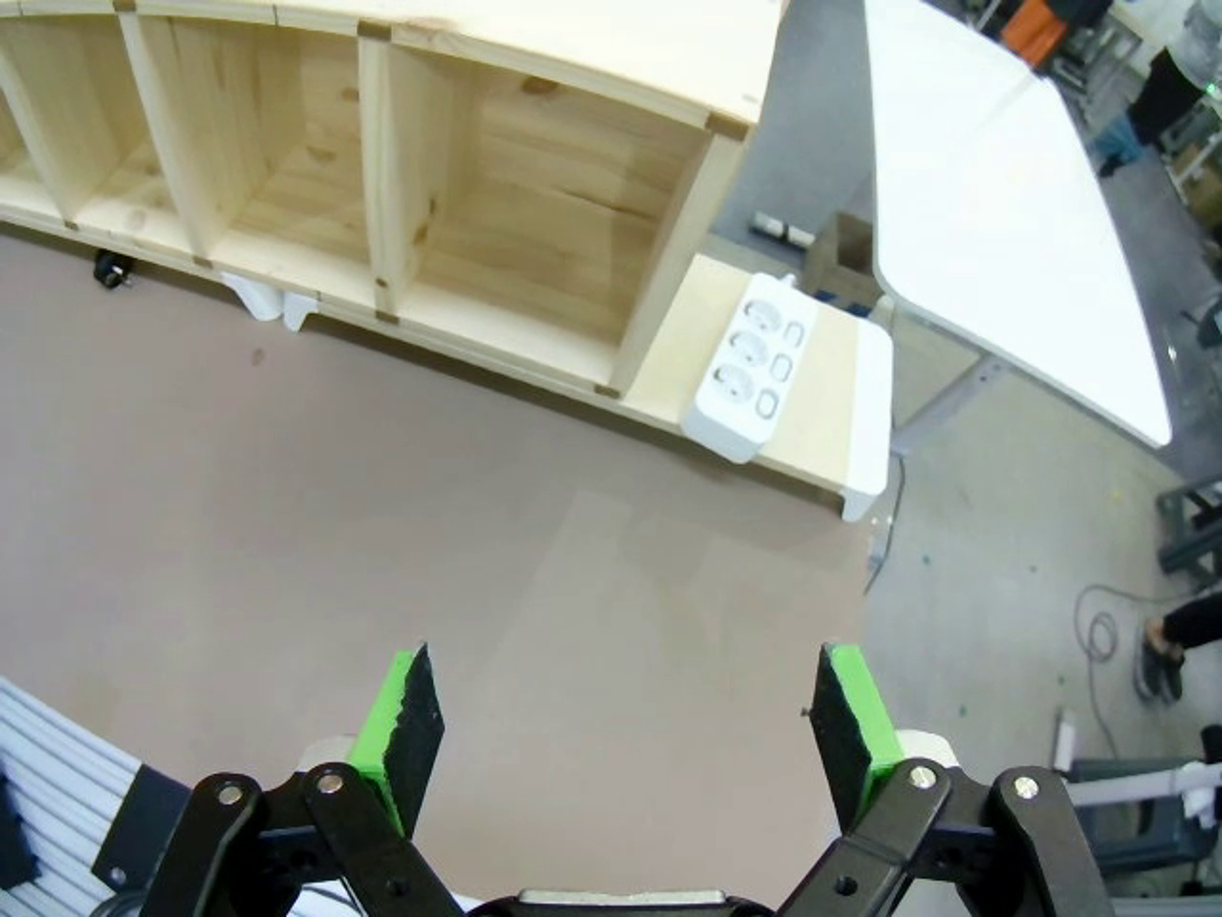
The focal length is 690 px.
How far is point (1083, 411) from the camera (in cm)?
218.6
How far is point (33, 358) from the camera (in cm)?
50.2
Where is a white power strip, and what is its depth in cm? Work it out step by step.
Pixel: (732, 415)
Edges: (718, 347), (790, 383)
Span in pixels = sqrt((790 - 718)**2 + (383 - 347)**2) = 80 px
Physical span ~ 6.7 cm
Distance = focal length * physical span / span in pixels = 690 * 6.7 / 80 = 57.8 cm
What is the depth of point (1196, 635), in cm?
159.2
